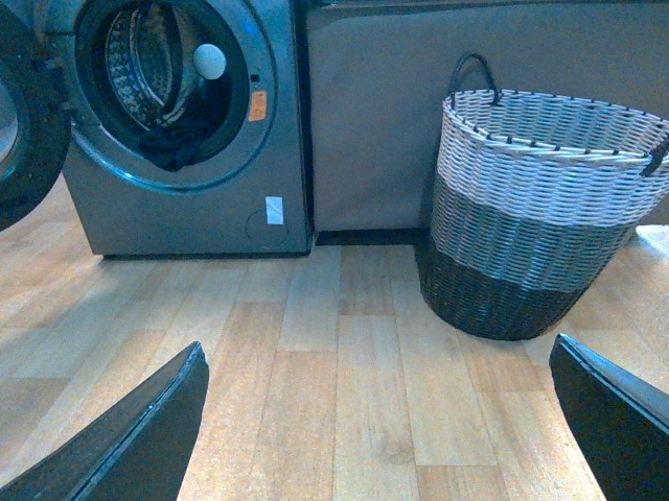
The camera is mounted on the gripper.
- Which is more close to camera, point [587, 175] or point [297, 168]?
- point [587, 175]
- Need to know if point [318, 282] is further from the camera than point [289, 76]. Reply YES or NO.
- YES
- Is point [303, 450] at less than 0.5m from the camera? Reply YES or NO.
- NO
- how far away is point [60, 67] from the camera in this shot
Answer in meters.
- 0.863m
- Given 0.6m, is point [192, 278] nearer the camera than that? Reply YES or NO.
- NO
